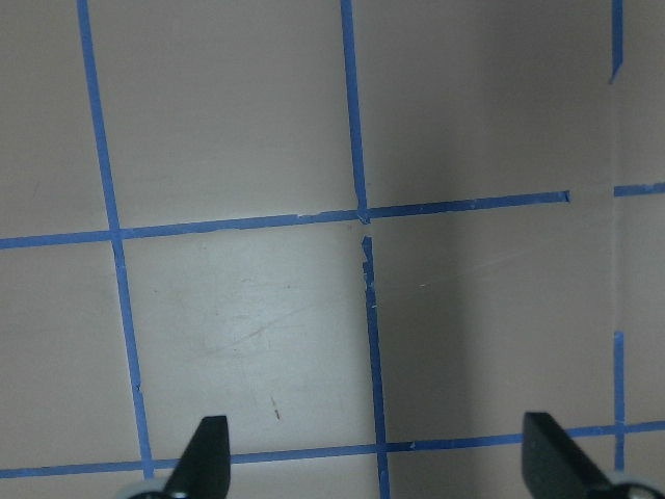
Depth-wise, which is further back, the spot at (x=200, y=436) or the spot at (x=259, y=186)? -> the spot at (x=259, y=186)
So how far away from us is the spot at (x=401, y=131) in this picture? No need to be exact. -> 45 centimetres
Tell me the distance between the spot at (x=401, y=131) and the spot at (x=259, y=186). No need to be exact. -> 14 centimetres
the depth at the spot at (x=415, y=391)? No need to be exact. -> 49 centimetres
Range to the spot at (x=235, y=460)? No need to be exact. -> 50 centimetres
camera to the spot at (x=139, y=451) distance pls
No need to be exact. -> 50 centimetres
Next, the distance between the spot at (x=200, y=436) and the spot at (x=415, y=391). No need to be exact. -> 39 centimetres
